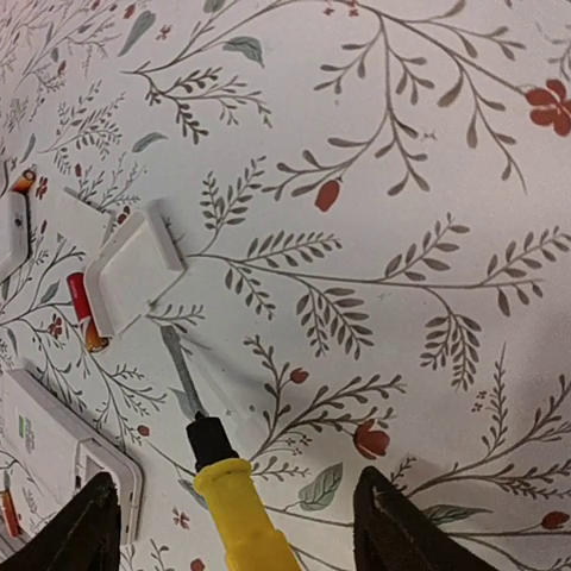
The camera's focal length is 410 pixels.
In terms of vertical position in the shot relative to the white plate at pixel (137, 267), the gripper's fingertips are further down.
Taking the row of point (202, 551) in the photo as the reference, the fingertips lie above it.
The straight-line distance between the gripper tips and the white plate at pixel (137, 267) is 4 in.
